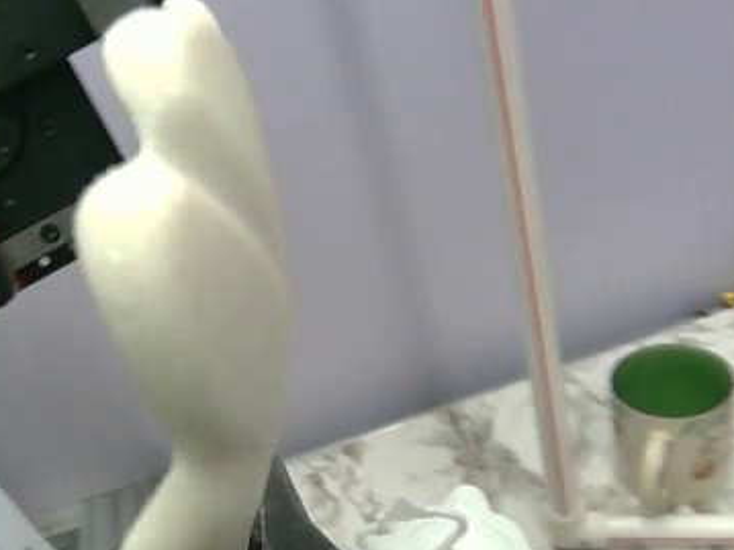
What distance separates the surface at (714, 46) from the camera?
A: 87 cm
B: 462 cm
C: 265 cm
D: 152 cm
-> A: 87 cm
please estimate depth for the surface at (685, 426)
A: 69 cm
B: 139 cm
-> A: 69 cm
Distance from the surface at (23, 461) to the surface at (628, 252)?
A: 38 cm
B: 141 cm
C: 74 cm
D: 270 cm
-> C: 74 cm
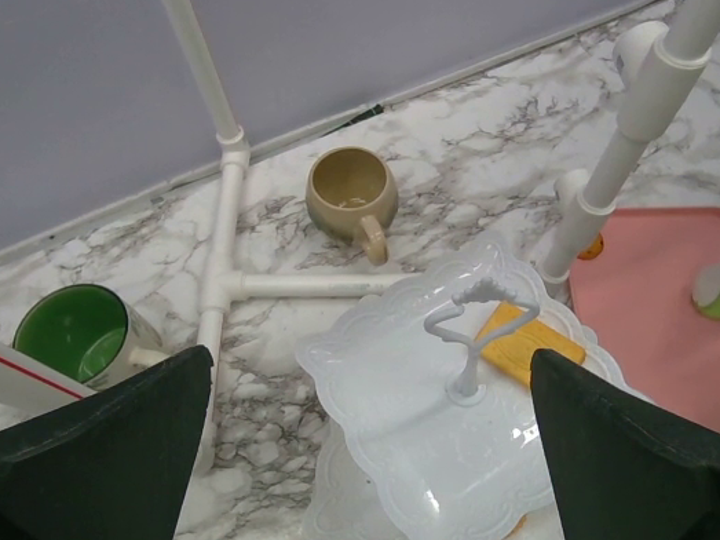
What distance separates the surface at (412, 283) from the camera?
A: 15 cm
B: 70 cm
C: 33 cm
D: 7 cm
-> C: 33 cm
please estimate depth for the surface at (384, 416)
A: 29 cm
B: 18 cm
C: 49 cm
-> A: 29 cm
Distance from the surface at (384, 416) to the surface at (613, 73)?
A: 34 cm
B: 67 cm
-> B: 67 cm
